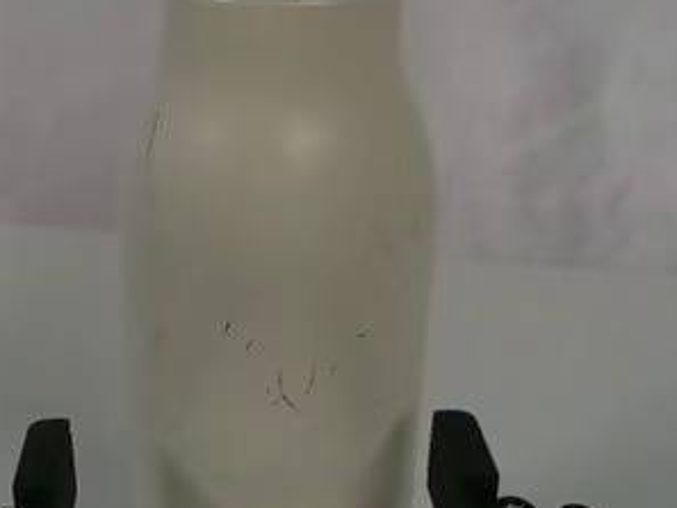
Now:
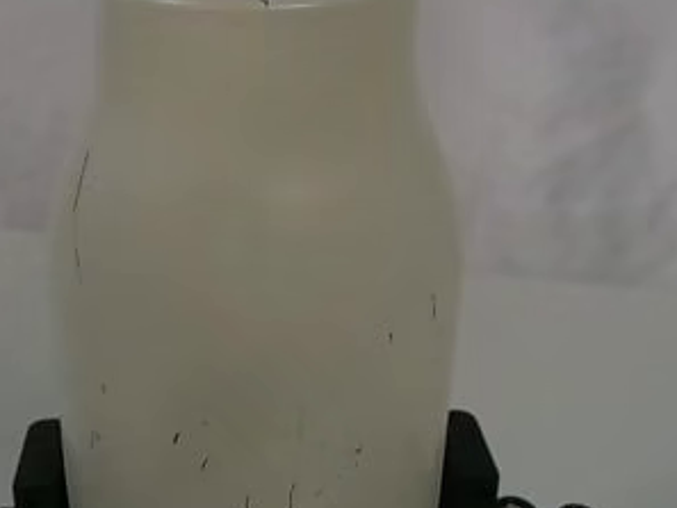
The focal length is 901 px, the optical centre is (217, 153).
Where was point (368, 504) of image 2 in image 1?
[374, 383]
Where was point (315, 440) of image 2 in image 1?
[337, 331]
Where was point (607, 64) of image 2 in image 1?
[567, 67]
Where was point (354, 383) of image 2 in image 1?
[365, 288]
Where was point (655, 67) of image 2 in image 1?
[609, 68]
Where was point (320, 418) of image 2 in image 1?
[340, 313]
